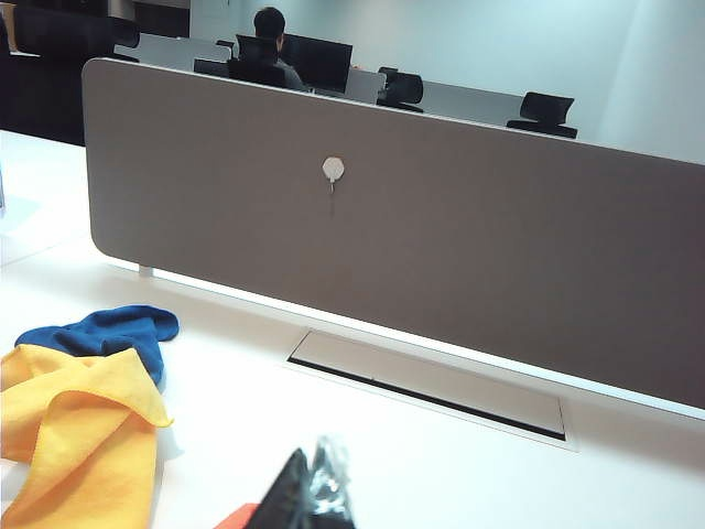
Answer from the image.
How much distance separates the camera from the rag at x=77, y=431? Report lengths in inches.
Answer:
Somewhere near 16.4 inches.
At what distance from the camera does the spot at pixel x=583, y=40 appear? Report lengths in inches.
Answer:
That's 135.9 inches.
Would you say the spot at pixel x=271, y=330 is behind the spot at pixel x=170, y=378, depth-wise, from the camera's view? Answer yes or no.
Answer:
Yes
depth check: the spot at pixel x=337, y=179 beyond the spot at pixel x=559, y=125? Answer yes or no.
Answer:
No
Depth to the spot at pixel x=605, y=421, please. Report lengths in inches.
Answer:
The camera is 26.3 inches from the spot at pixel x=605, y=421.
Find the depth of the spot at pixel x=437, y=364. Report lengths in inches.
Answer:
29.0 inches or so.
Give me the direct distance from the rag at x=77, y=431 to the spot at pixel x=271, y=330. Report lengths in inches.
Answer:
Close to 14.1 inches.
